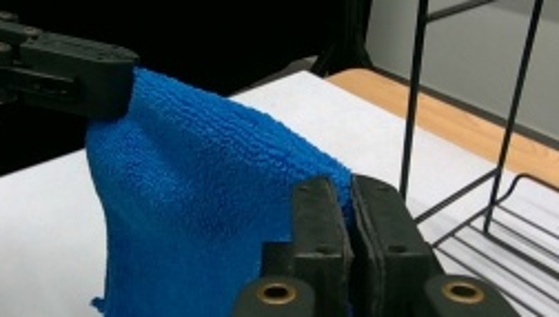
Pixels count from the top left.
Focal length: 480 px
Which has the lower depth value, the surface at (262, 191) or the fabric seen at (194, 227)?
surface at (262, 191)
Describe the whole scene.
A fuzzy blue cloth is stretched between a black gripper at the upper left and another at the bottom of the view. A black wire rack stands on the right, on a white surface with a wood-coloured strip behind it. The background is black on the left and grey on the right.
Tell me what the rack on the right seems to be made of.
It seems to be made of black metal wire.
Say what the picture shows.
Two black grippers hold up a blue cloth above a white surface, next to a black wire rack.
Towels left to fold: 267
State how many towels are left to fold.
267 towels
